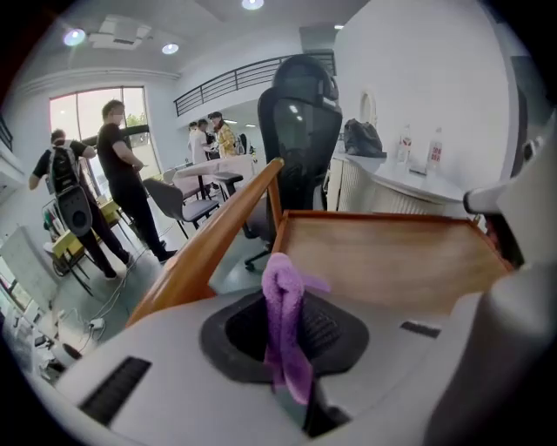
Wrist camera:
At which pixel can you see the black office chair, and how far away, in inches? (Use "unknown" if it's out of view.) column 300, row 121, 14.7 inches
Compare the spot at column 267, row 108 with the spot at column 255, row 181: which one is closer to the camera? the spot at column 255, row 181
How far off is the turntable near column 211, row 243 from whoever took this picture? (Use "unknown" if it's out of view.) unknown
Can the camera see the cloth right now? yes
